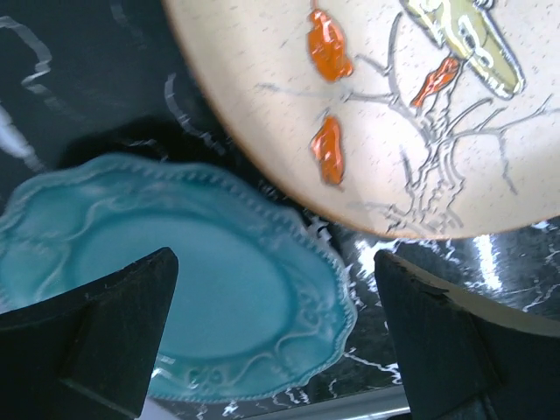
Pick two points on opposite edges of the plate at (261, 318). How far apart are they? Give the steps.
True size: about 19.7 cm
Edges: (20, 185), (329, 365)
Apparent size = sqrt((329 - 20)^2 + (365 - 185)^2) = 358 px
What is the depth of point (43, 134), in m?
0.16
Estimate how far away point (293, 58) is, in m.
0.12
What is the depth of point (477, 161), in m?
0.14
